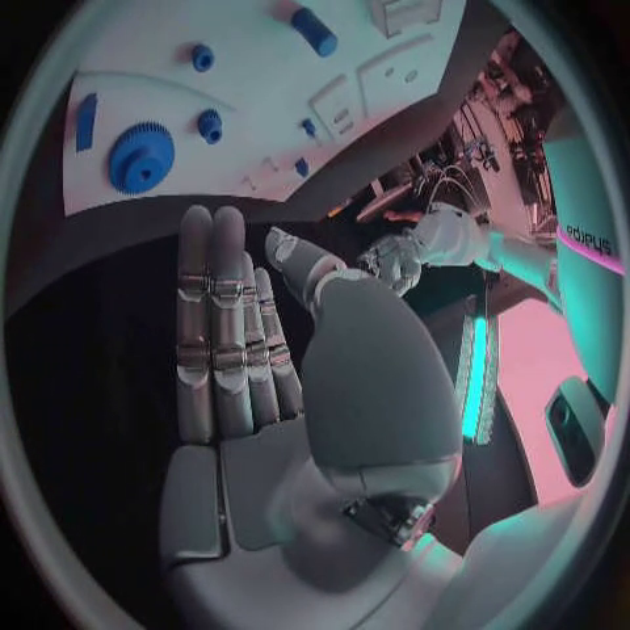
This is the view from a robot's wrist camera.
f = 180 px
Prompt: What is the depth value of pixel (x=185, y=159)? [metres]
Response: Somewhere near 0.130 metres.

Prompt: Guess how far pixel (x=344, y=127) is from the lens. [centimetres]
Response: 21.6 centimetres from the camera.

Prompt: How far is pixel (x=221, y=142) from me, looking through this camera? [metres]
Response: I'd say 0.143 metres.

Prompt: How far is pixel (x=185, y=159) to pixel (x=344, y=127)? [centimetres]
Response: Best guess: 22.9 centimetres.

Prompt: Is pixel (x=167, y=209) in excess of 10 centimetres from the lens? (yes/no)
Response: yes

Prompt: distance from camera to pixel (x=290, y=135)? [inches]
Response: Close to 7.7 inches.

